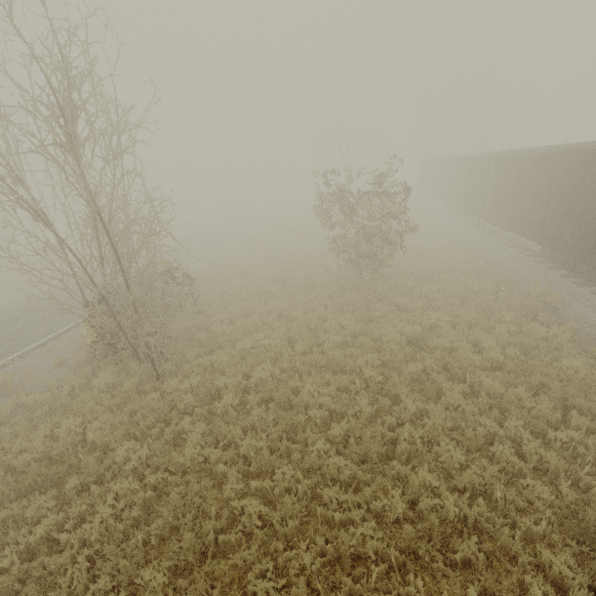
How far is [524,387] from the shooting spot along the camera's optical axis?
7407 millimetres

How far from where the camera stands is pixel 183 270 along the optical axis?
1299cm

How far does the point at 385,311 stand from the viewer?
40.5 ft

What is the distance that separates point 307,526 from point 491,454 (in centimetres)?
382

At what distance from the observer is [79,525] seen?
578cm

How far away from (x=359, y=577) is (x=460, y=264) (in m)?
15.2

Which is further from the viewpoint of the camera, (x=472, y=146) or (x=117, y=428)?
(x=472, y=146)

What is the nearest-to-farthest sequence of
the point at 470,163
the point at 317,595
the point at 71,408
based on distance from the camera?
the point at 317,595 → the point at 71,408 → the point at 470,163

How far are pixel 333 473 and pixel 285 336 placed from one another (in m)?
6.03

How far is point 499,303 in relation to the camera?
39.6 feet

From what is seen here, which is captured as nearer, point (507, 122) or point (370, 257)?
point (370, 257)

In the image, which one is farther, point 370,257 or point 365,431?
point 370,257

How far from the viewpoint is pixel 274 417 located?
7.61m

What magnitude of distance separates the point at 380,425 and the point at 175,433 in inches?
192

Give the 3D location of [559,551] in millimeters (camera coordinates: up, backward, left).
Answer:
(-3665, -4551, -3776)

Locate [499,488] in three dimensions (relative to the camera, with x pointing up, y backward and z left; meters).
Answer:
(-3.22, -5.32, -3.42)

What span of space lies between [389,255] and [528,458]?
10.5 metres

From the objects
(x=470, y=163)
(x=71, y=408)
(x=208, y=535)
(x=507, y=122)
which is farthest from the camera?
(x=507, y=122)

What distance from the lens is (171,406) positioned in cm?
834

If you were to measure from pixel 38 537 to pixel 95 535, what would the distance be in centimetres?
114

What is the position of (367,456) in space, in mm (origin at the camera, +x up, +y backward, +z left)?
(-3262, -6419, -1417)
